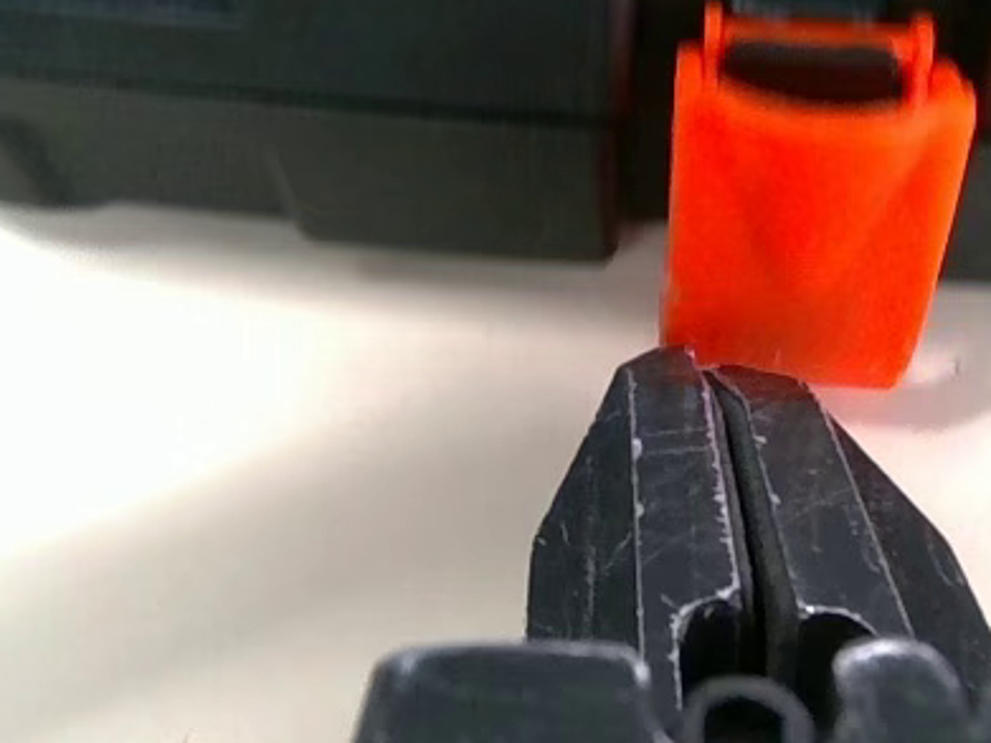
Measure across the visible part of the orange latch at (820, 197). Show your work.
Actual size ~ 2.8 cm
Edges: (671, 189), (956, 205)
Size in pixels = sqrt((956 - 671)**2 + (205 - 189)**2) = 285 px
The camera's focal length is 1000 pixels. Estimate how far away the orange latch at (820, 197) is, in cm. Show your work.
Distance = focal length * actual size / size in pixels = 1000 * 2.8 / 285 = 9.8 cm
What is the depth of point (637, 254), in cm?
13.3
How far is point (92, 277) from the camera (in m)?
0.131
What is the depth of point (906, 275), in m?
0.102
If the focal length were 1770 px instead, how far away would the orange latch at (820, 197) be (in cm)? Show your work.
Distance = focal length * actual size / size in pixels = 1770 * 2.8 / 285 = 17.4 cm
